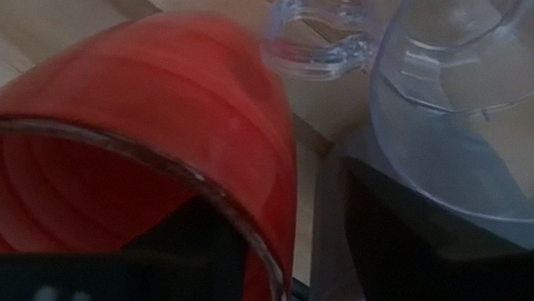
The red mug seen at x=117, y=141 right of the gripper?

Nope

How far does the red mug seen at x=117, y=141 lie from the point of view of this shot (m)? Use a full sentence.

In this image, the depth of the red mug seen at x=117, y=141 is roughly 0.065 metres.

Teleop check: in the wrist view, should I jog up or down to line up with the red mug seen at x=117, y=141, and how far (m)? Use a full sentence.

The vertical component of the red mug seen at x=117, y=141's offset from the gripper axis, in the wrist image, is 0.027 metres up.

